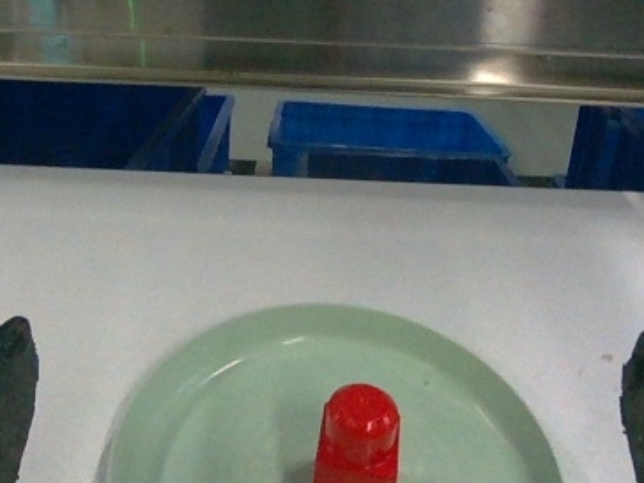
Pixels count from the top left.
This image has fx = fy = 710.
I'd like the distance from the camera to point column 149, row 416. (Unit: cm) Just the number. 31.7
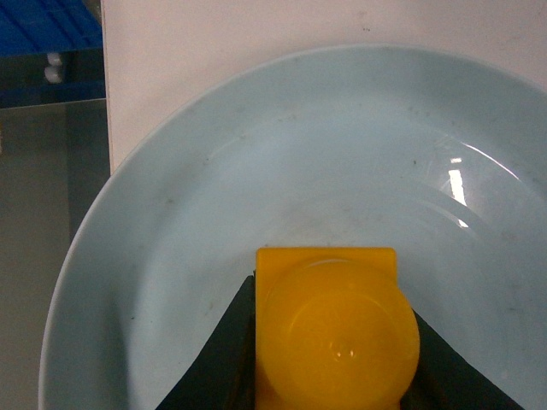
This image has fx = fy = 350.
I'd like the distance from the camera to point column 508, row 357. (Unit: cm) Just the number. 10.5
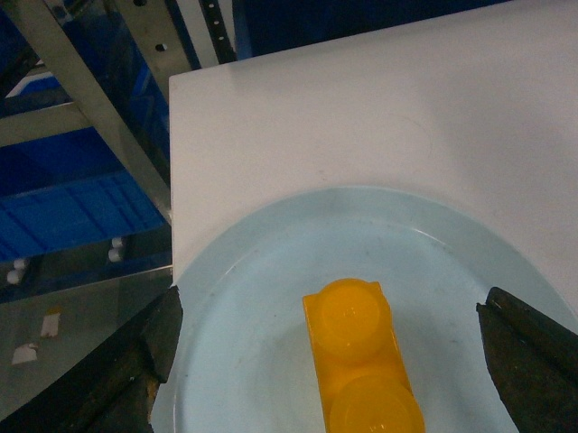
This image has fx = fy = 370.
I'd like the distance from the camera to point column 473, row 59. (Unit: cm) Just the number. 26.8
